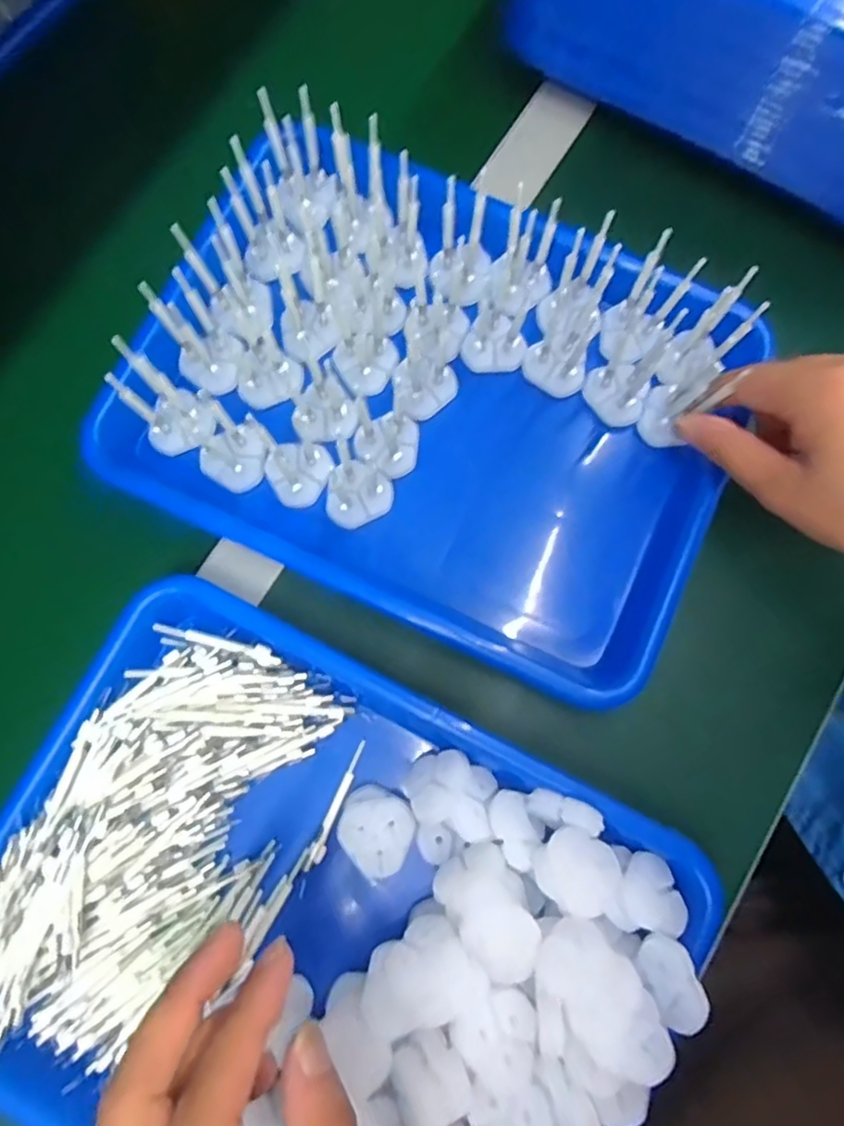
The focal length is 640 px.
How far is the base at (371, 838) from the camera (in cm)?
32.5
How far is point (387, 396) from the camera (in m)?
0.33
